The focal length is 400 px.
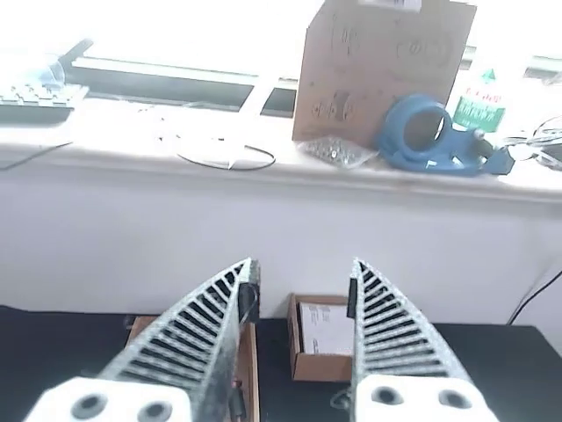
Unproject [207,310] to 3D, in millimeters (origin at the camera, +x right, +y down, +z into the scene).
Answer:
(-18, 28, 106)

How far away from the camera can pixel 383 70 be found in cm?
45.1

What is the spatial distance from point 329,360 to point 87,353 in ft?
1.01

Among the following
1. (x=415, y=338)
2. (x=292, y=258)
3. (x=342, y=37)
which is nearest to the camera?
(x=415, y=338)

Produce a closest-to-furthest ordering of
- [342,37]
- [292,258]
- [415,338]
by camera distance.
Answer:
[415,338], [342,37], [292,258]

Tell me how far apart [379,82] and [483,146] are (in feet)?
0.47

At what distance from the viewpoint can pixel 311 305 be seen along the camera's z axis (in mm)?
565

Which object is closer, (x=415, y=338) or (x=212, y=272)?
(x=415, y=338)

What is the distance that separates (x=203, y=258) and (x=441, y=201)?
0.32 meters

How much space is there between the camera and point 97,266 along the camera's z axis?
1.728ft

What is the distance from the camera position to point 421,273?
0.57m

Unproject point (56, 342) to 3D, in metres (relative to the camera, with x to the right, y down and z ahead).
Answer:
(-0.288, 0.179, 0.523)

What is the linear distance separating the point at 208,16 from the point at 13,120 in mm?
301

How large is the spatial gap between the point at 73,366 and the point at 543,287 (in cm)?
65.8

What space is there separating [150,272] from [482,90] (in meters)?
0.49

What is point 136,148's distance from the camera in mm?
454

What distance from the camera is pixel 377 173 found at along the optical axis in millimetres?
463

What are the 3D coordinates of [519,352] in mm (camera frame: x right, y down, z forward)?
(347, 210, 572)

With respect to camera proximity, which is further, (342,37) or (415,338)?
(342,37)

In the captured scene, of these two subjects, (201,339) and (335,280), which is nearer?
(201,339)

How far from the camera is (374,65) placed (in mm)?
448

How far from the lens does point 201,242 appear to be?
1.711 ft

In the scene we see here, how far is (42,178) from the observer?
467 mm
